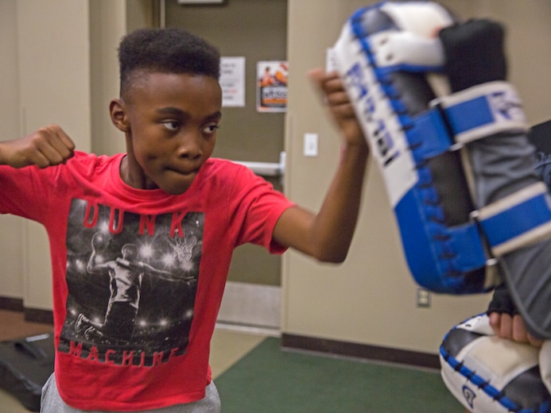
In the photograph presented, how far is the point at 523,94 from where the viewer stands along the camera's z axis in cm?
301

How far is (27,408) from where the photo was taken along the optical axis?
9.12 feet

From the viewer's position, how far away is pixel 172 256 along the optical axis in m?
1.20

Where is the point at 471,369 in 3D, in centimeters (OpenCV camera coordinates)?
(36, 30, 106)

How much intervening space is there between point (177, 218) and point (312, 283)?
2.43 m

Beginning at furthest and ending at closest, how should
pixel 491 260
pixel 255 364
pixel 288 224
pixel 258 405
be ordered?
pixel 255 364 > pixel 258 405 > pixel 288 224 > pixel 491 260

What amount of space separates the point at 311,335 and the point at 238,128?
59.4 inches

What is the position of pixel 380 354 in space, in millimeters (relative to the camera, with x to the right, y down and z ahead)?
(633, 894, 3457)

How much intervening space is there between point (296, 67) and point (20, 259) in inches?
102

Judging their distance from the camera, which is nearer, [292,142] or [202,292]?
[202,292]

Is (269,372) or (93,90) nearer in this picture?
(269,372)

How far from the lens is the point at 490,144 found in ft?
2.42

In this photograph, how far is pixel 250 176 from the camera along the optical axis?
1.25 meters

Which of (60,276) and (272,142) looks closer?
(60,276)

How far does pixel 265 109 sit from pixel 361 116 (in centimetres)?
320

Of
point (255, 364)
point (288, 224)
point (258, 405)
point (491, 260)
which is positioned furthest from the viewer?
point (255, 364)

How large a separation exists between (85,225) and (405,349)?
102 inches

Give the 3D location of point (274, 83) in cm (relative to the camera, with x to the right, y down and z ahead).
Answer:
(-1, -83, 390)

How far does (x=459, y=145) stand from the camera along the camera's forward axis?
74 centimetres

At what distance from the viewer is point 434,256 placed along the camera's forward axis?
757 mm

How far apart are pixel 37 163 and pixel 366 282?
8.50 ft

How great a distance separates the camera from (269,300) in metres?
4.02

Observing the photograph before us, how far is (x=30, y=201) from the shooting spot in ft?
4.09
